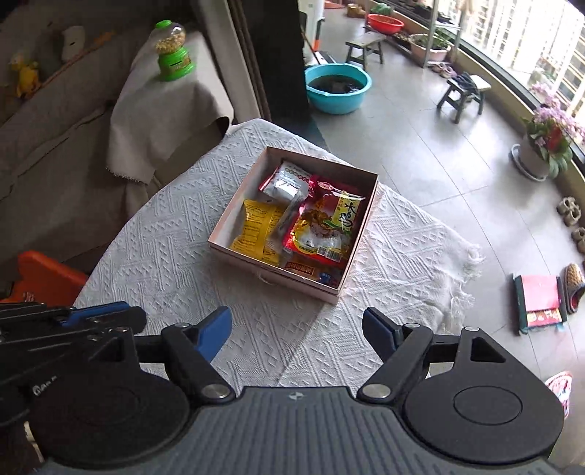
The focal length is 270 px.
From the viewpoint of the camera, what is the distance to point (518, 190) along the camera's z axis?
1.057 m

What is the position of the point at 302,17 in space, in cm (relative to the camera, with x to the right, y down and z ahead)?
(3.2, -126.3, 109.3)

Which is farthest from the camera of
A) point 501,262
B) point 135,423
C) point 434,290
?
point 501,262

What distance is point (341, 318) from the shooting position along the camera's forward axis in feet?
1.245

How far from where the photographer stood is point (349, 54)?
1.440 meters

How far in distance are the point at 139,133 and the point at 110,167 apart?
0.402 feet

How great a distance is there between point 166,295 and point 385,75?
1.867 metres

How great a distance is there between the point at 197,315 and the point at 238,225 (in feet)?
0.533

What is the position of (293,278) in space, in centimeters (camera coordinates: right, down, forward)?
(-0.4, 4.1, 35.9)

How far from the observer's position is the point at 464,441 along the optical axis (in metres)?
0.035

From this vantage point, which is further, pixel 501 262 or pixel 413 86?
pixel 413 86

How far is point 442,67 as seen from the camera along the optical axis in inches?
57.97

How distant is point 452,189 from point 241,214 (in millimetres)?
1063

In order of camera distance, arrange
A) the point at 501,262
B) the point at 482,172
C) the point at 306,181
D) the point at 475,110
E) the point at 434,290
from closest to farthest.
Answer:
the point at 434,290 → the point at 306,181 → the point at 501,262 → the point at 482,172 → the point at 475,110

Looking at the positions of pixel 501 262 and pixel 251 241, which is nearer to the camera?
pixel 251 241

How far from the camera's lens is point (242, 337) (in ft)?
1.252

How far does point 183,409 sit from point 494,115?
80.78 inches

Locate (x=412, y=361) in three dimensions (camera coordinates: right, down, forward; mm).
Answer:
(33, 33, 68)

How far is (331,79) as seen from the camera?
1372 millimetres

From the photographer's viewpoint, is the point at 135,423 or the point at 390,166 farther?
the point at 390,166

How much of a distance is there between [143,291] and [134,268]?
0.186ft

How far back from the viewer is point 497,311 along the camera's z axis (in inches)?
33.17

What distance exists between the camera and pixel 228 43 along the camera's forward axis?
71.2 centimetres
